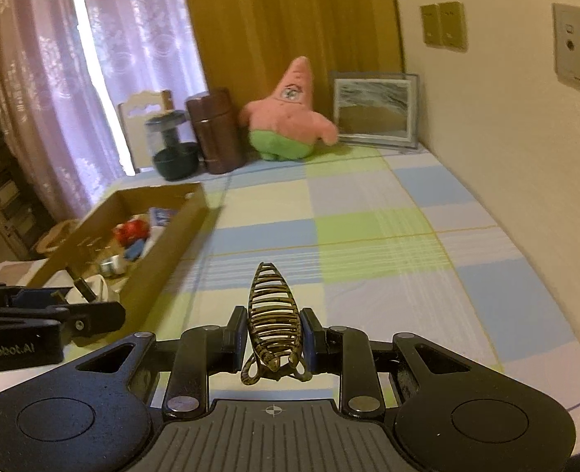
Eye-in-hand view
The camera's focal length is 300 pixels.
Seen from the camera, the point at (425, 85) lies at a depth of 58.1 centimetres.
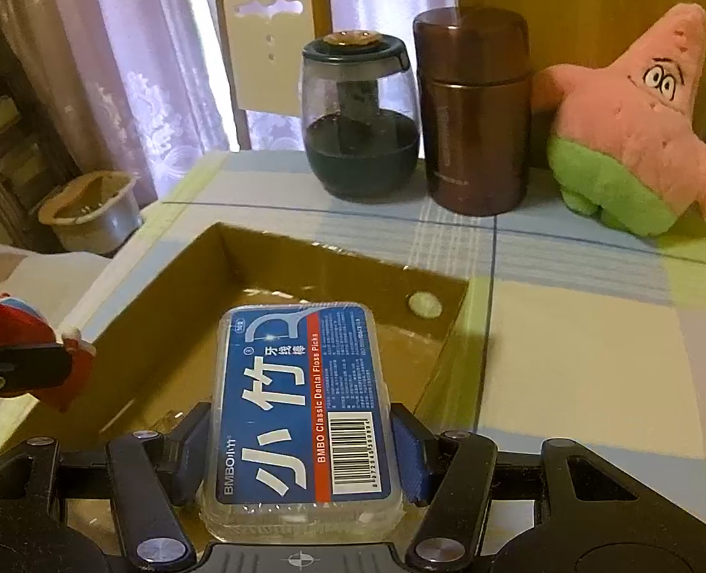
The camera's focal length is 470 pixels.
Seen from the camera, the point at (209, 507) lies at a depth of 10.1 centimetres.
